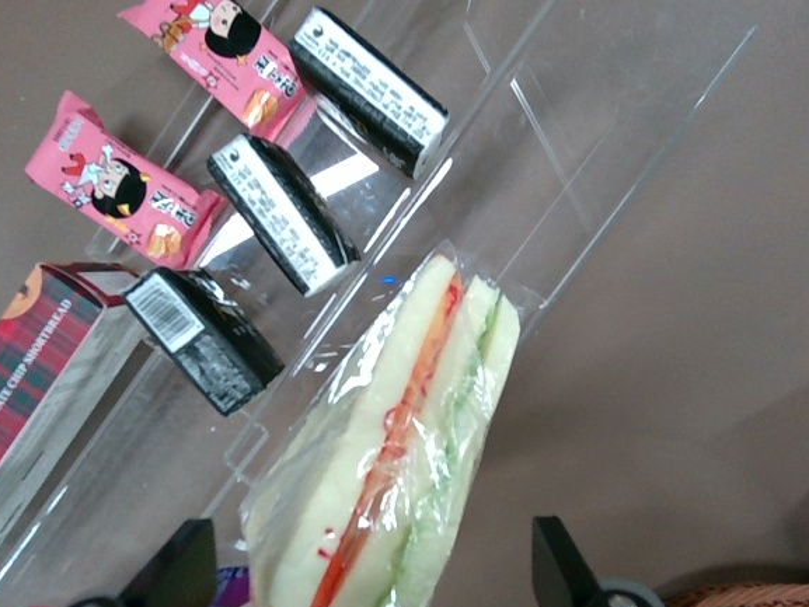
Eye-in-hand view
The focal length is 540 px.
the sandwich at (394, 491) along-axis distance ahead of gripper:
0.8 centimetres.
